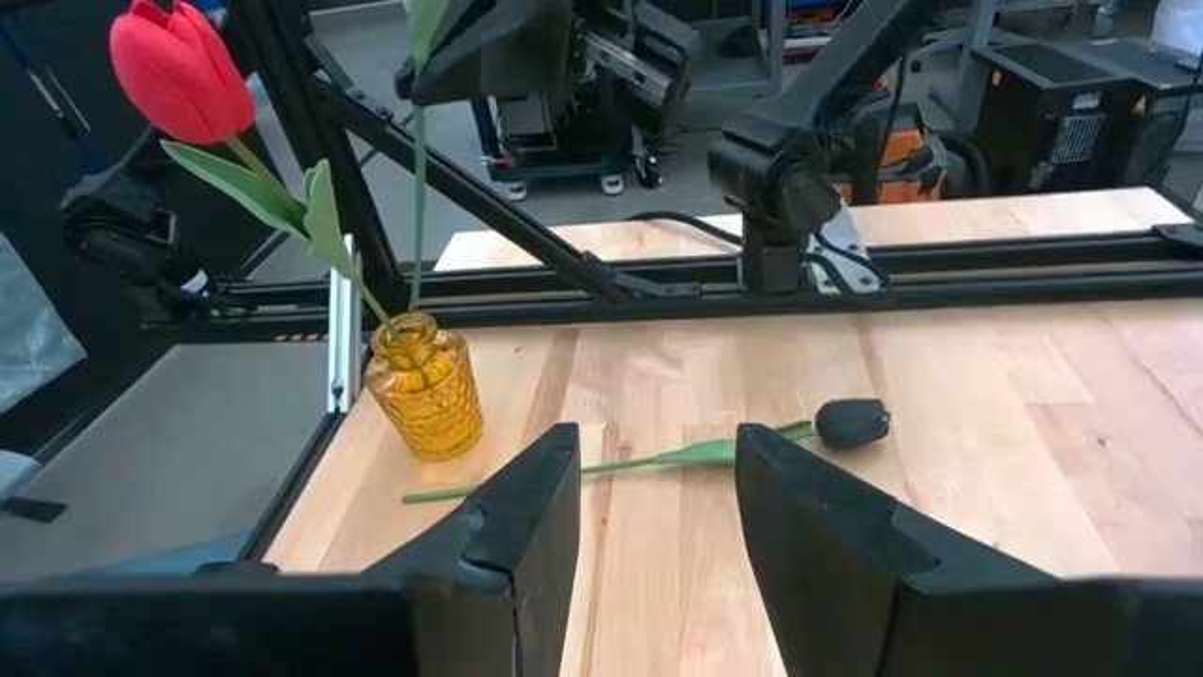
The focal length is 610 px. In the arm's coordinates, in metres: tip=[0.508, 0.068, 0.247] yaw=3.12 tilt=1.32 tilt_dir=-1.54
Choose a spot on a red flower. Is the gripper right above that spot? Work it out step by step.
Red flower: at (173, 64)
Where the gripper would land: below the picture
Error right in the picture: about -0.146 m
Error up in the picture: about 0.136 m
Picture right, in the arm's axes = (cos(yaw), sin(yaw)) = (cos(3.12), sin(3.12)) = (-1.000, 0.022)
Picture up, in the arm's axes = (-sin(yaw), cos(yaw)) = (-0.022, -1.000)
Move = error right * picture right + error up * picture up = -0.146 * (-1.000, 0.022) + 0.136 * (-0.022, -1.000) = (0.143, -0.139) m
Target = tip + move = (0.508, 0.068) + (0.143, -0.139) = (0.651, -0.071) m
Distance to move = sqrt(0.143^2 + (-0.139)^2) = 0.199 m
Lined up (within 0.02 m)? 0.199 >= 0.02, so no
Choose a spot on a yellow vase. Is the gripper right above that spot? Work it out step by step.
Yellow vase: at (420, 367)
Where the gripper would land: below the picture
Error right in the picture: about -0.165 m
Error up in the picture: about 0.247 m
Picture right, in the arm's axes = (cos(yaw), sin(yaw)) = (cos(3.12), sin(3.12)) = (-1.000, 0.022)
Picture up, in the arm's axes = (-sin(yaw), cos(yaw)) = (-0.022, -1.000)
Move = error right * picture right + error up * picture up = -0.165 * (-1.000, 0.022) + 0.247 * (-0.022, -1.000) = (0.160, -0.251) m
Target = tip + move = (0.508, 0.068) + (0.160, -0.251) = (0.668, -0.183) m
Distance to move = sqrt(0.160^2 + (-0.251)^2) = 0.298 m
Lined up (within 0.02 m)? 0.298 >= 0.02, so no
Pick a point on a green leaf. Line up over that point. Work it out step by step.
Green leaf: at (215, 170)
Where the gripper would land: below the picture
Error right in the picture: about -0.171 m
Error up in the picture: about 0.162 m
Picture right, in the arm's axes = (cos(yaw), sin(yaw)) = (cos(3.12), sin(3.12)) = (-1.000, 0.022)
Picture up, in the arm's axes = (-sin(yaw), cos(yaw)) = (-0.022, -1.000)
Move = error right * picture right + error up * picture up = -0.171 * (-1.000, 0.022) + 0.162 * (-0.022, -1.000) = (0.167, -0.166) m
Target = tip + move = (0.508, 0.068) + (0.167, -0.166) = (0.675, -0.098) m
Distance to move = sqrt(0.167^2 + (-0.166)^2) = 0.235 m
Lined up before moving (within 0.02 m)? 0.235 >= 0.02, so no
